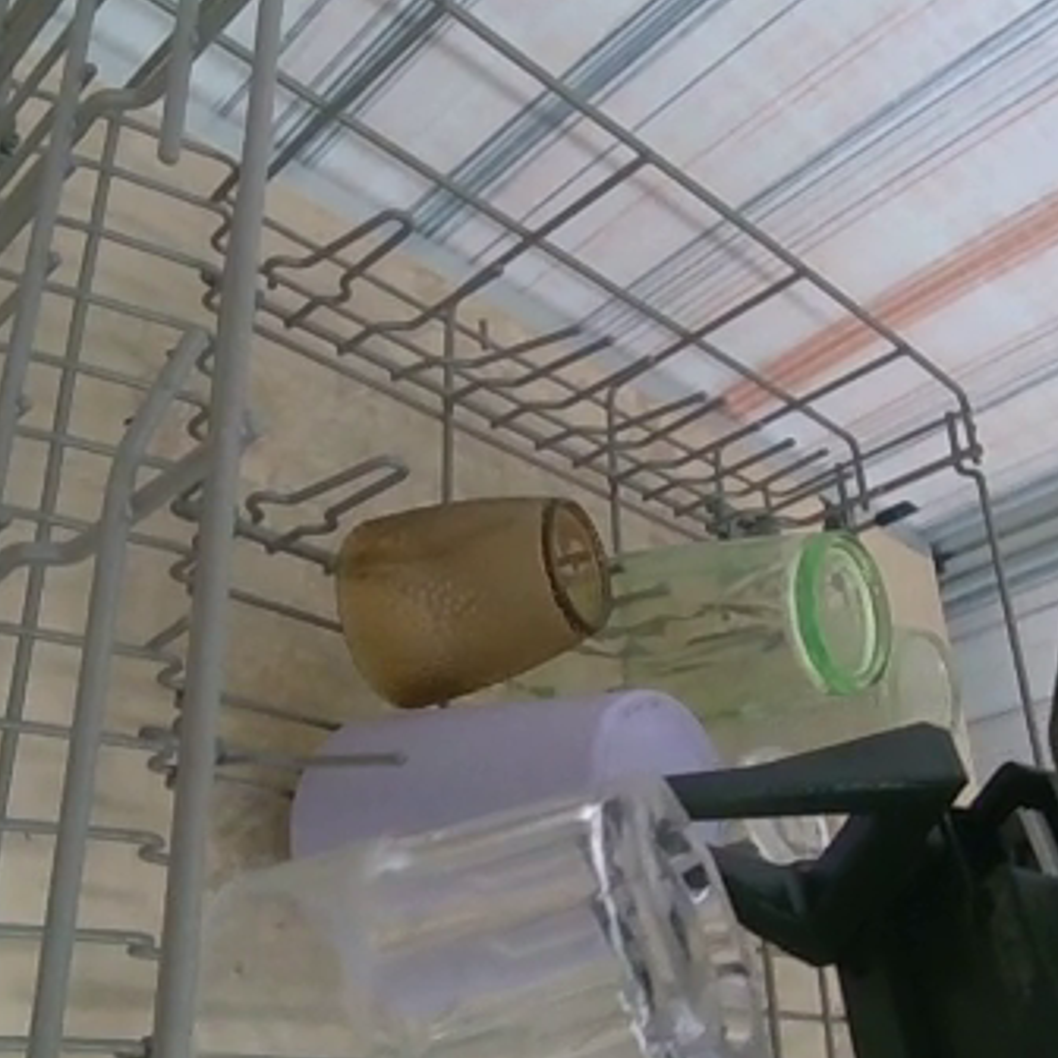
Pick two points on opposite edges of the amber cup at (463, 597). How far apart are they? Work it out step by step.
Physical size ≈ 9.9 cm
Edge pixels: (340, 628), (609, 561)
Apparent size = √((609 - 340)² + (628 - 561)²) = 277 px
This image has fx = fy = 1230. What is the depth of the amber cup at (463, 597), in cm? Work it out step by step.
Depth = focal length × physical size / apparent size = 1230 × 9.9 / 277 = 44.0 cm
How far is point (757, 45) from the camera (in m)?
0.584
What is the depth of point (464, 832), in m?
0.235
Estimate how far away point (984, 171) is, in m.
0.661
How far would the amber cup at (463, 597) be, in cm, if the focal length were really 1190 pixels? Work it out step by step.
Depth = focal length × physical size / apparent size = 1190 × 9.9 / 277 = 42.5 cm
